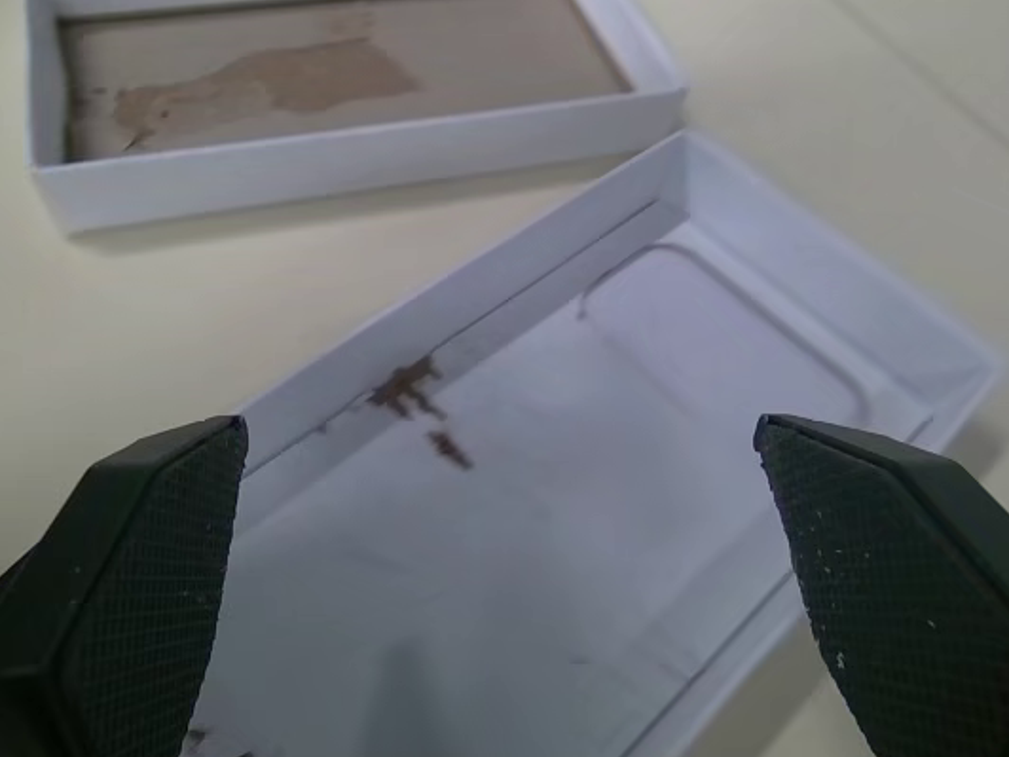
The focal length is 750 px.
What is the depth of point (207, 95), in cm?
25.3
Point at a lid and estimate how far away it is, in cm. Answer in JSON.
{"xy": [579, 507], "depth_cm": 18.9}
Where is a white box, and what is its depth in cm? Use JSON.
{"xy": [338, 78], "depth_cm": 26.4}
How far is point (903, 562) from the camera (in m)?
0.071
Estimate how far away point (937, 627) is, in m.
0.066
